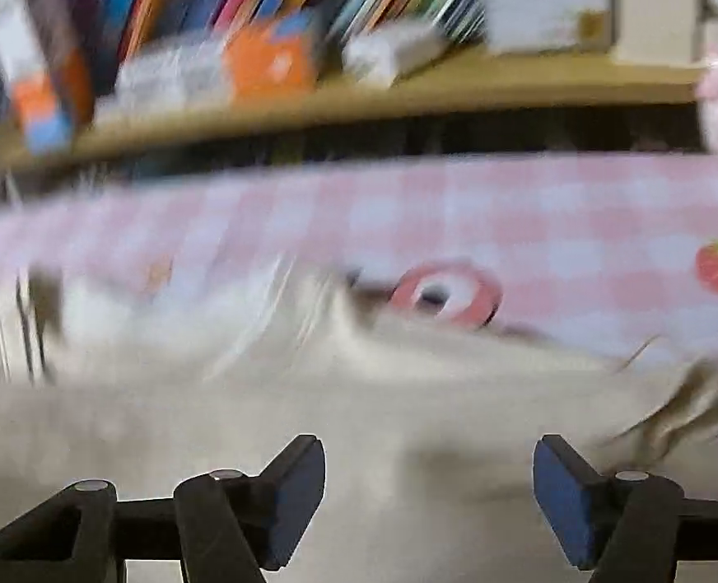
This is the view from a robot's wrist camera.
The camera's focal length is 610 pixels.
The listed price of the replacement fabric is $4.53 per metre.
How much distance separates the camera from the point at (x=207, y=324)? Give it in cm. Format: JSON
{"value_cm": 28.5}
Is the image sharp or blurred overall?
Blurred
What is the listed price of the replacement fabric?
$4.53 per metre
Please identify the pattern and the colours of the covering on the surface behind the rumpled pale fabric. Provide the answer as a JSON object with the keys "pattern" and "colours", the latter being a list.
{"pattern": "checked", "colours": ["pink", "white"]}
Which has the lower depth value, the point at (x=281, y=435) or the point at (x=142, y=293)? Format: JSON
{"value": "point at (x=281, y=435)"}
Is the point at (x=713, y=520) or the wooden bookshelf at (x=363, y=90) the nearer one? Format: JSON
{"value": "point at (x=713, y=520)"}
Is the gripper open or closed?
Open
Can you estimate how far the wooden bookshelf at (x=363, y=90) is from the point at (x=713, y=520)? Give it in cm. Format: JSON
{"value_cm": 34.2}
